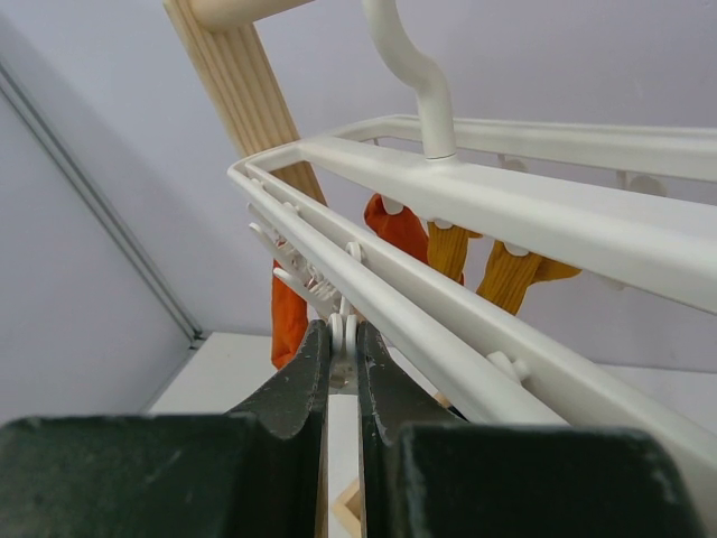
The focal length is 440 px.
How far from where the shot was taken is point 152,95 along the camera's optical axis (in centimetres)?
63.7

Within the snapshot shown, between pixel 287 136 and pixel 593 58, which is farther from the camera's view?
pixel 593 58

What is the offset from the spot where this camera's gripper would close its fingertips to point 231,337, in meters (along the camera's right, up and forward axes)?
(-0.277, -0.124, 0.822)

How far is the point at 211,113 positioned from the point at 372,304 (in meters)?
0.581

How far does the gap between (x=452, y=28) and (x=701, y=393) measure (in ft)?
1.742

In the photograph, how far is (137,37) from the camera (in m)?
0.581

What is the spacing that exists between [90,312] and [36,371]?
0.450ft

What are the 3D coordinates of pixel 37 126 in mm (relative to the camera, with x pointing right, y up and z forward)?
(-565, 258, 763)

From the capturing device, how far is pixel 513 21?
402 millimetres

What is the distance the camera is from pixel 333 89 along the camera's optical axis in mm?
517

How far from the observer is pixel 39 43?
65.8 centimetres

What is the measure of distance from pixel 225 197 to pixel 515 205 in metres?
0.645

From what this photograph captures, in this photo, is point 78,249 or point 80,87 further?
point 78,249

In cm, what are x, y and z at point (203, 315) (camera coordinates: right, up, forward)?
(-35.6, -9.8, 100.6)

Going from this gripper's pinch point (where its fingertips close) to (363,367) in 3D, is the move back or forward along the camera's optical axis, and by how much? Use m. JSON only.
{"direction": "back", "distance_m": 0.044}

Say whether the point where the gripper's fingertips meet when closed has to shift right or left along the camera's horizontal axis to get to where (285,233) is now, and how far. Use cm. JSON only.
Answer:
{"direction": "left", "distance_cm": 2.8}

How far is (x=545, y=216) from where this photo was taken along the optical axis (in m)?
0.127

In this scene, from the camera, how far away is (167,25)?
55.2 centimetres

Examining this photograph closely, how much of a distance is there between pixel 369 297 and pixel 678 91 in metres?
0.419

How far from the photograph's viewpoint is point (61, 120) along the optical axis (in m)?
0.755

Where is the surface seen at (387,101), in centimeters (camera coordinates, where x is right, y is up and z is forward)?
(3.3, 19.6, 50.0)

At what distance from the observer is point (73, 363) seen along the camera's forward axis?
2.762 feet

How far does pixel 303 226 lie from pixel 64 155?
2.736 feet

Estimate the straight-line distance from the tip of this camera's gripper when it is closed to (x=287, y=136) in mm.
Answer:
220

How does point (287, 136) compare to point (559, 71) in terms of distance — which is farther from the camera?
point (559, 71)

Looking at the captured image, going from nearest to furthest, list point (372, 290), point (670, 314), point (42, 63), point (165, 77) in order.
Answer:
point (372, 290), point (670, 314), point (165, 77), point (42, 63)

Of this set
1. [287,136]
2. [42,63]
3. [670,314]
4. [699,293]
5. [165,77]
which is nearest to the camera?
[699,293]
